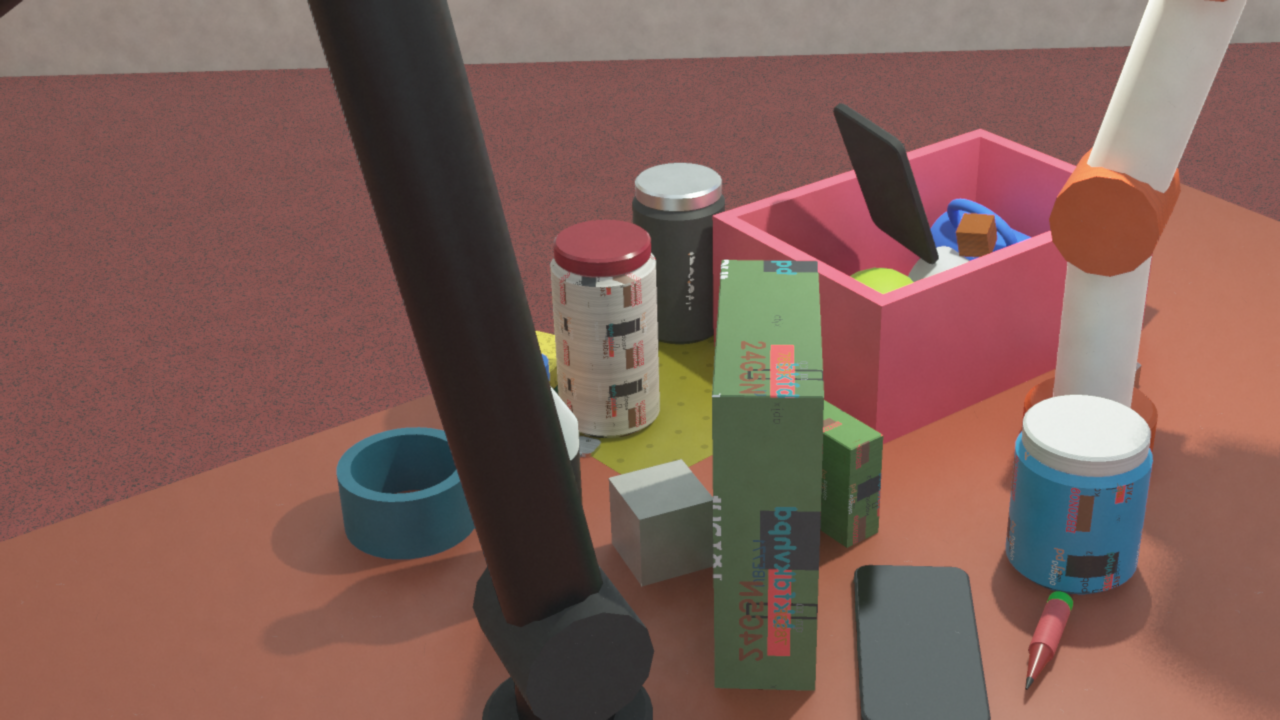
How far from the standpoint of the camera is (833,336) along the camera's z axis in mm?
1215

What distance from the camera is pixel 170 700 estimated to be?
0.991 metres

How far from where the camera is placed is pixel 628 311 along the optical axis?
1.183 m

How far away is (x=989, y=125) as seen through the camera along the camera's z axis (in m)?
3.513

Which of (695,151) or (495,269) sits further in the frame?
(695,151)

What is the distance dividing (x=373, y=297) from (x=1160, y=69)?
202.1 centimetres

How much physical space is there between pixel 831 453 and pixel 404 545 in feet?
0.974

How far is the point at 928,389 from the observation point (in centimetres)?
122.4

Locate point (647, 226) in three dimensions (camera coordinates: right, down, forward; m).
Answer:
(0.006, -0.109, 1.315)

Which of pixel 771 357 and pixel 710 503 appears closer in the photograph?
pixel 771 357

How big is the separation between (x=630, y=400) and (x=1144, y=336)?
452mm

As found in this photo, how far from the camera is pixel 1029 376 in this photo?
129.3 cm

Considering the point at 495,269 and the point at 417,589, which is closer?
the point at 495,269

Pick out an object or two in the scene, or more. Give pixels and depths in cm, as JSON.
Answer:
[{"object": "phone", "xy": [886, 182], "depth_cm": 126.6}, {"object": "cube", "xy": [976, 235], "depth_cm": 131.0}]

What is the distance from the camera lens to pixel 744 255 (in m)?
1.280

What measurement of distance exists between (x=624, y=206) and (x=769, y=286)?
222.0cm

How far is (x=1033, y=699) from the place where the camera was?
968 mm

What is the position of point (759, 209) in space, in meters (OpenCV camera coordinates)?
(0.097, -0.122, 1.309)
